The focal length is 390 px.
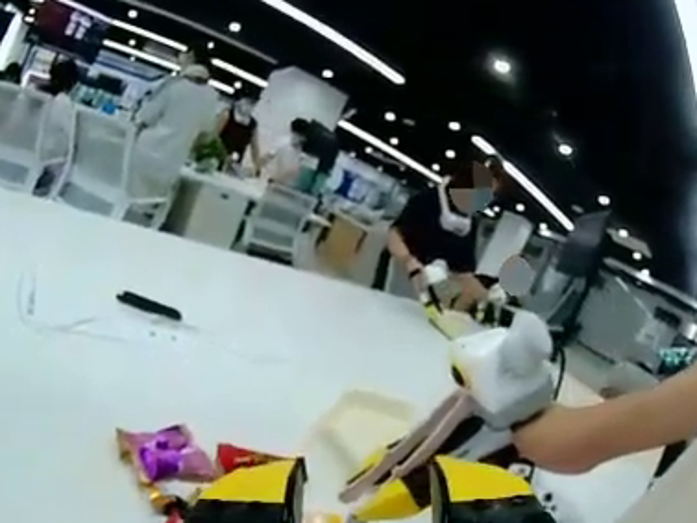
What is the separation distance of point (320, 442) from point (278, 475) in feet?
1.373

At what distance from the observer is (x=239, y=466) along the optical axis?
1.113 ft

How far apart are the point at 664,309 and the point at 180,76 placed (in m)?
6.268

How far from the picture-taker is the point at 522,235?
5.192m

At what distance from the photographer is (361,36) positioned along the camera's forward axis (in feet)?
13.102

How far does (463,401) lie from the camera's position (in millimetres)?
287

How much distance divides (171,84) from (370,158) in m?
3.816

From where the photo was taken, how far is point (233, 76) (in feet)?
17.754

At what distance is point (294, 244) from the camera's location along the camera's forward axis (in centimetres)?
330.8

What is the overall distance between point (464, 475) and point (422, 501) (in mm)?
200

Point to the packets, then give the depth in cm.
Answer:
[171, 455], 30.9 cm

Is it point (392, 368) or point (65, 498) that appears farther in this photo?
point (392, 368)

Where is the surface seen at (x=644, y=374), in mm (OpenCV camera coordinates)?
(3762, 1395, 3790)

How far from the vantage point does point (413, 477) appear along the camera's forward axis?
0.858 feet

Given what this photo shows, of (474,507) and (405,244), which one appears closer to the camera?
(474,507)

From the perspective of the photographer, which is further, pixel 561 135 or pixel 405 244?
pixel 561 135

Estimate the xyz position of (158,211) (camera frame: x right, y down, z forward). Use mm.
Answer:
(-936, -252, 1760)

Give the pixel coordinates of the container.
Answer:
(355,422)

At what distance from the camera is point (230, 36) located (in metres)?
4.816
